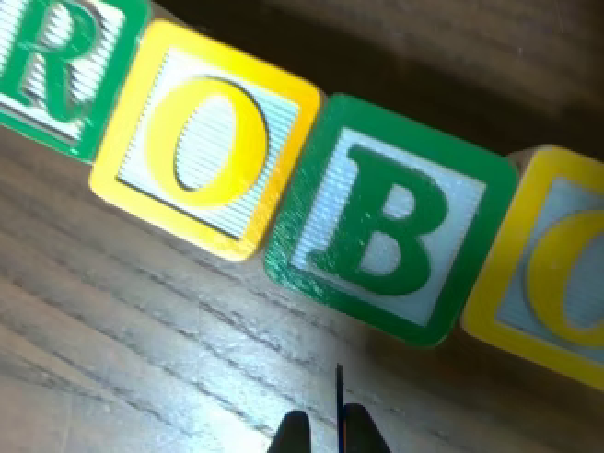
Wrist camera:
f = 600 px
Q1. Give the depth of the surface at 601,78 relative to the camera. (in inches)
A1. around 4.3 inches

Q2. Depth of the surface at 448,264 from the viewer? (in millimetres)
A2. around 87 millimetres

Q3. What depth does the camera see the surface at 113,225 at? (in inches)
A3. around 5.0 inches

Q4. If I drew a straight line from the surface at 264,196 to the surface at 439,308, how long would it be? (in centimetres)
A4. around 3.1 centimetres

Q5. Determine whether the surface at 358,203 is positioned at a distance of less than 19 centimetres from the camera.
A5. yes

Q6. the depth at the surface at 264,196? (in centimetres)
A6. around 9.1 centimetres

